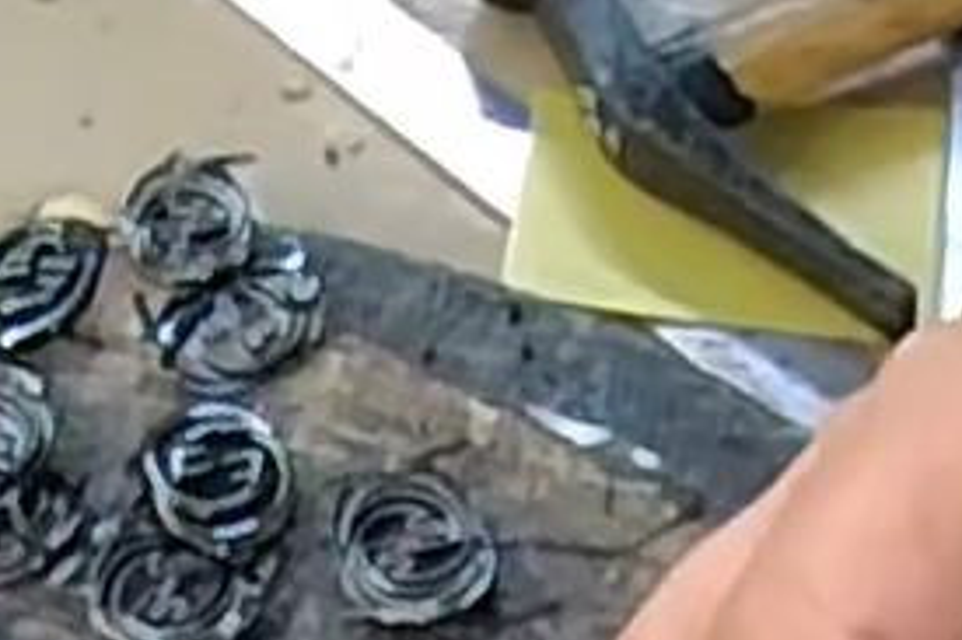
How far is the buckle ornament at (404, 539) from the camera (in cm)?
39.2
